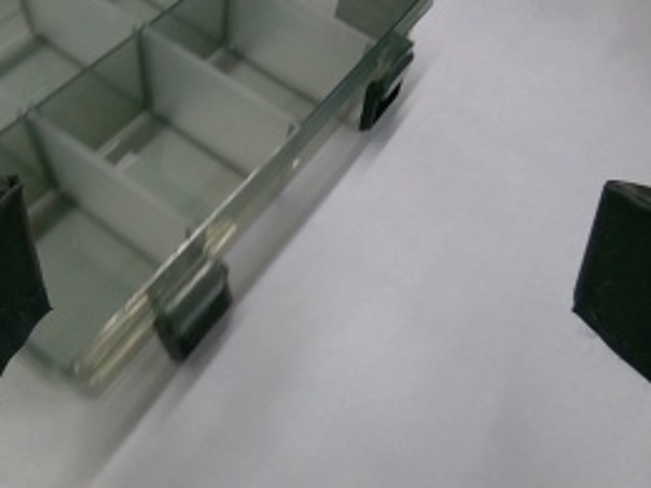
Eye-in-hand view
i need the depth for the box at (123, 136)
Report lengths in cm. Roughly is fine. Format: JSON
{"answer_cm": 20}
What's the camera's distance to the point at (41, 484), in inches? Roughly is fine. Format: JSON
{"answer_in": 6}
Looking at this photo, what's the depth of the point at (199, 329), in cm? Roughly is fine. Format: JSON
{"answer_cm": 16}
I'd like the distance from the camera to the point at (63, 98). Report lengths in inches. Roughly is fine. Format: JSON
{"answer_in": 6}
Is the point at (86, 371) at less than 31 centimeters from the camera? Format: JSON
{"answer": true}
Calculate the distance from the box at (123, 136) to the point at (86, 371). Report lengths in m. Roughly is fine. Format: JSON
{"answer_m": 0.10}
